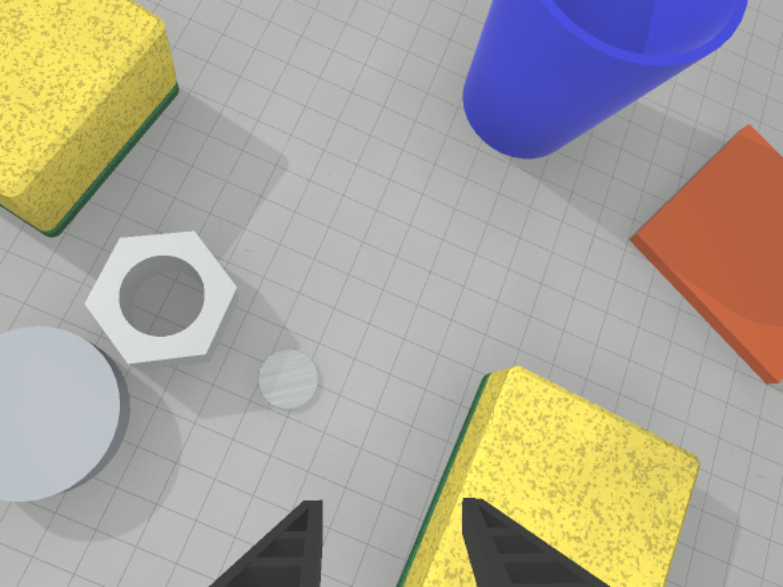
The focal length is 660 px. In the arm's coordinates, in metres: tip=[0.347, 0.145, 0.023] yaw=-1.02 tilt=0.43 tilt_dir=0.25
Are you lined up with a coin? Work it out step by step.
Coin: at (288, 378)
Spot straight below the gripper: (354, 494)
Error right in the picture ~ -0.022 m
Error up in the picture ~ 0.037 m
Picture right, in the arm's axes = (cos(yaw), sin(yaw)) = (cos(-1.02), sin(-1.02)) = (0.523, -0.852)
Picture up, in the arm's axes = (-sin(yaw), cos(yaw)) = (0.852, 0.523)
Move = error right * picture right + error up * picture up = -0.022 * (0.523, -0.852) + 0.037 * (0.852, 0.523) = (0.020, 0.038) m
Target = tip + move = (0.347, 0.145) + (0.020, 0.038) = (0.367, 0.183) m
Length of the move = sqrt(0.020**2 + 0.038**2) = 0.043 m
Lined up (within 0.02 m)? 0.043 >= 0.02, so no
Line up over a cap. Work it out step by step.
Cap: at (32, 414)
Spot straight below the gripper: (354, 494)
Error right in the picture ~ -0.095 m
Error up in the picture ~ 0.025 m
Picture right, in the arm's axes = (cos(yaw), sin(yaw)) = (cos(-1.02), sin(-1.02)) = (0.523, -0.852)
Picture up, in the arm's axes = (-sin(yaw), cos(yaw)) = (0.852, 0.523)
Move = error right * picture right + error up * picture up = -0.095 * (0.523, -0.852) + 0.025 * (0.852, 0.523) = (-0.028, 0.094) m
Target = tip + move = (0.347, 0.145) + (-0.028, 0.094) = (0.319, 0.239) m
Length of the move = sqrt((-0.028)**2 + 0.094**2) = 0.098 m
Lined up already (within 0.02 m)? 0.098 >= 0.02, so no
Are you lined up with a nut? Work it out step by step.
Nut: at (140, 268)
Spot straight below the gripper: (354, 494)
Error right in the picture ~ -0.069 m
Error up in the picture ~ 0.069 m
Picture right, in the arm's axes = (cos(yaw), sin(yaw)) = (cos(-1.02), sin(-1.02)) = (0.523, -0.852)
Picture up, in the arm's axes = (-sin(yaw), cos(yaw)) = (0.852, 0.523)
Move = error right * picture right + error up * picture up = -0.069 * (0.523, -0.852) + 0.069 * (0.852, 0.523) = (0.023, 0.095) m
Target = tip + move = (0.347, 0.145) + (0.023, 0.095) = (0.370, 0.240) m
Length of the move = sqrt(0.023**2 + 0.095**2) = 0.098 m
Lined up (within 0.02 m)? 0.098 >= 0.02, so no
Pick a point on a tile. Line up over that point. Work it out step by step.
Tile: at (729, 248)
Spot straight below the gripper: (354, 494)
Error right in the picture ~ 0.143 m
Error up in the picture ~ 0.085 m
Picture right, in the arm's axes = (cos(yaw), sin(yaw)) = (cos(-1.02), sin(-1.02)) = (0.523, -0.852)
Picture up, in the arm's axes = (-sin(yaw), cos(yaw)) = (0.852, 0.523)
Move = error right * picture right + error up * picture up = 0.143 * (0.523, -0.852) + 0.085 * (0.852, 0.523) = (0.147, -0.077) m
Target = tip + move = (0.347, 0.145) + (0.147, -0.077) = (0.494, 0.068) m
Length of the move = sqrt(0.147**2 + (-0.077)**2) = 0.166 m
Lined up already (within 0.02 m)? 0.166 >= 0.02, so no
